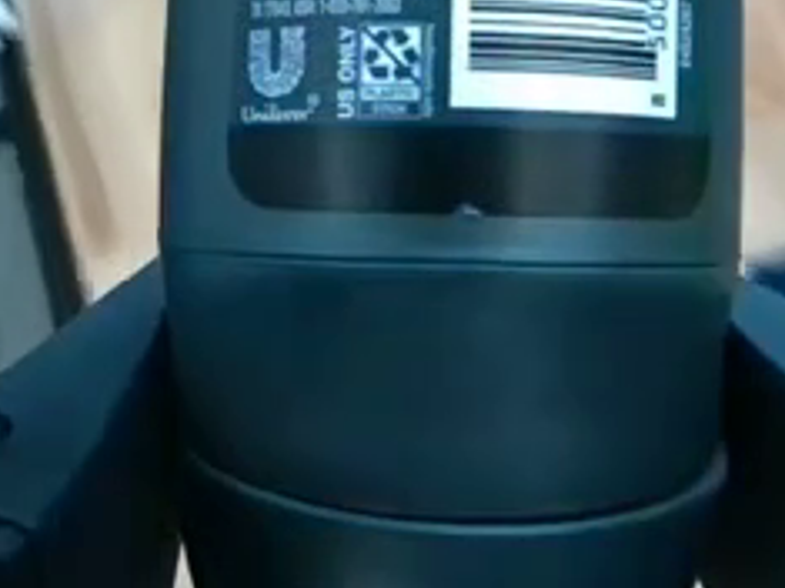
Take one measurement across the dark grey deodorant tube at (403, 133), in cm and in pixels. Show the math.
Actual size ≈ 4.2 cm
Edges: (168, 133), (736, 133)
Apparent size = 736 − 168 = 568 px
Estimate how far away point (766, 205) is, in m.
0.28
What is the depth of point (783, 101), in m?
0.29
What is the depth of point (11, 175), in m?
0.47
